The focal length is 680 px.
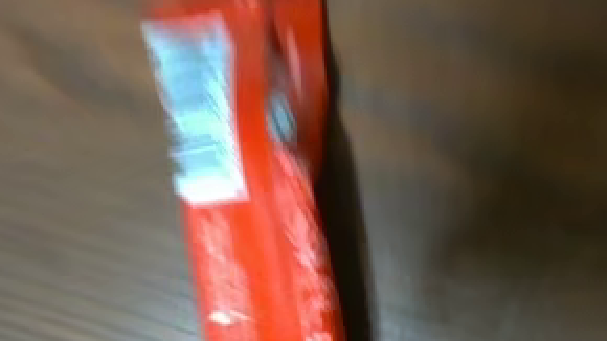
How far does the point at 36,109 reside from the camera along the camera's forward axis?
0.15 meters

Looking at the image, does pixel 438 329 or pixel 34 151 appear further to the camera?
pixel 34 151

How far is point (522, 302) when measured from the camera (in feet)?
0.42

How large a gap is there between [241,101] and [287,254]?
3.0cm

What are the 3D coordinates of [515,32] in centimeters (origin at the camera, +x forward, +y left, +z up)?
(12.8, -3.9, 2.5)

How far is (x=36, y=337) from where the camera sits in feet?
0.50

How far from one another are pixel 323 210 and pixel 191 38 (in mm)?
44

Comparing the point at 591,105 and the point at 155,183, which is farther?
the point at 155,183

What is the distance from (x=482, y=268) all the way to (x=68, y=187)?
9.0 centimetres

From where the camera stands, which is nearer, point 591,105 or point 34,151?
point 591,105

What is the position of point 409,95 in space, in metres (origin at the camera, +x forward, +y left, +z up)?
(0.133, -0.020, 0.014)

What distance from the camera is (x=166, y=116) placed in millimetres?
144

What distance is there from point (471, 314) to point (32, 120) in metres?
0.10

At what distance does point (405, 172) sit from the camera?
133 mm

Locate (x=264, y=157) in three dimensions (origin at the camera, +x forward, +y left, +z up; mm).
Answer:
(129, 7, 2)

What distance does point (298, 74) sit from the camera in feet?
0.43

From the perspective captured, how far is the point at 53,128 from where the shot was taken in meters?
0.15

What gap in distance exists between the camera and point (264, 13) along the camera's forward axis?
0.448 feet

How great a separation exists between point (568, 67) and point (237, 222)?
67 mm

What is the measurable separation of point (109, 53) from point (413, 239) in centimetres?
7.5

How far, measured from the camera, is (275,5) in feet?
0.45
